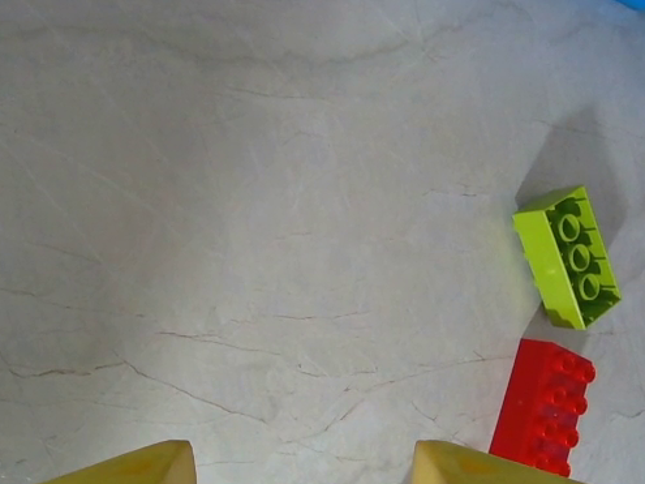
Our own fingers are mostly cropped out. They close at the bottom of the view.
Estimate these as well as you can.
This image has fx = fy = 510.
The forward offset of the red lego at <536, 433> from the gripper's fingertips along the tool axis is 11.2 cm.
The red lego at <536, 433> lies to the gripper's right.
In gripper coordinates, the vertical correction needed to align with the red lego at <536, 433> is 9.7 cm down.
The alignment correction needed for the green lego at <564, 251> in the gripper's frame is 12.9 cm right and 2.6 cm down.
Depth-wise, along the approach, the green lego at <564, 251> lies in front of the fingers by 16.0 cm.
